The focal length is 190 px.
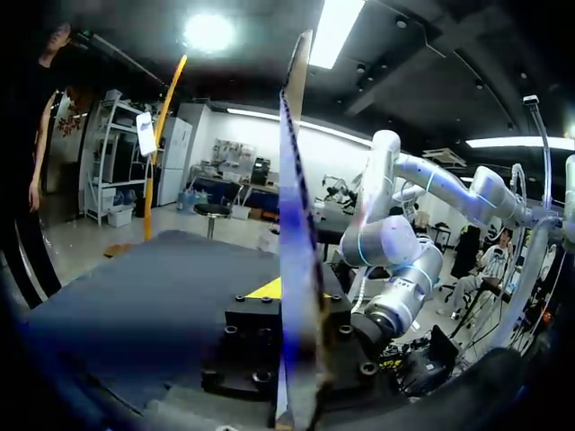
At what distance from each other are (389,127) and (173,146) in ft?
18.126

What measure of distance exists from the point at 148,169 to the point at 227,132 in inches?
169.94

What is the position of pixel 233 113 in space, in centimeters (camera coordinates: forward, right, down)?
(455.0, -153.1, -266.3)

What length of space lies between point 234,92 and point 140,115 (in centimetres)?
435.8

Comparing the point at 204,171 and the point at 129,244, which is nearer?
the point at 129,244

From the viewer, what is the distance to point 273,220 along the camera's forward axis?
14.259 feet

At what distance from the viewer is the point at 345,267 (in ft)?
6.408

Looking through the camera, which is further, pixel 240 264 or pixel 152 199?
pixel 152 199

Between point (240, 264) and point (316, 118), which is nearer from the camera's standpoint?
point (240, 264)

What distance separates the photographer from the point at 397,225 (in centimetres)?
32.1

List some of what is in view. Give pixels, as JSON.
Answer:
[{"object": "panel", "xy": [296, 224]}]

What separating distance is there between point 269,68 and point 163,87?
8.493 ft

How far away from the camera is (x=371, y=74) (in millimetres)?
2475

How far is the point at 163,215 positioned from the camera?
2.904 metres

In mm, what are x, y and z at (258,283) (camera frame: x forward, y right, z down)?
(486, -84, 197)

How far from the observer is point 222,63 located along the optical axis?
2790 millimetres

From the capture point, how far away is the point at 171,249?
523mm

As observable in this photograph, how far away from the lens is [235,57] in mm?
2587
